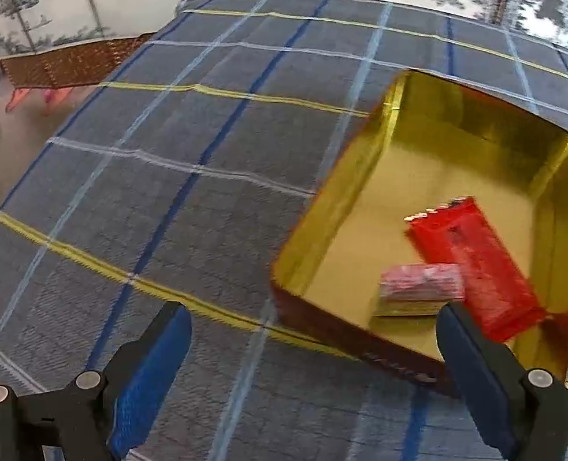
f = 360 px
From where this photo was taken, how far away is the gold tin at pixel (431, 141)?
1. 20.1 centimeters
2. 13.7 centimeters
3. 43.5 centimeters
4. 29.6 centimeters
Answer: 4
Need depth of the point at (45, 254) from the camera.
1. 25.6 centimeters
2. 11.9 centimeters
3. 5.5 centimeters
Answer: 1
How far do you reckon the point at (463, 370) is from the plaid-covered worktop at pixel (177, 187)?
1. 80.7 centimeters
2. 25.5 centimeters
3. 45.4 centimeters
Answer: 2
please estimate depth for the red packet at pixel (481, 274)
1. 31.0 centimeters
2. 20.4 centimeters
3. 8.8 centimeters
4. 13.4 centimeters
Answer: 2
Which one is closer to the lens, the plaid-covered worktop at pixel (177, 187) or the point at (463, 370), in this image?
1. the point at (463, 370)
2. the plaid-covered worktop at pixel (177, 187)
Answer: 1
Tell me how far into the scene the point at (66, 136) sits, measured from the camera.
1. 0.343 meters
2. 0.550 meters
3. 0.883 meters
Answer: 1
